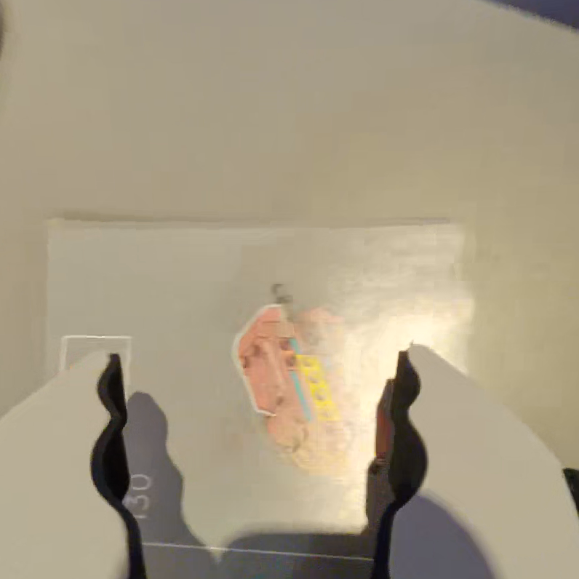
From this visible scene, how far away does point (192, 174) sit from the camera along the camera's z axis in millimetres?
190

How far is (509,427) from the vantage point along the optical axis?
98 millimetres

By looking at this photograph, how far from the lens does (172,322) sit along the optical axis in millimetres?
174

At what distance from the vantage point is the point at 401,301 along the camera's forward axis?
0.170 meters

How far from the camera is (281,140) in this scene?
0.622 ft

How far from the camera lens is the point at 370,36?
0.196m
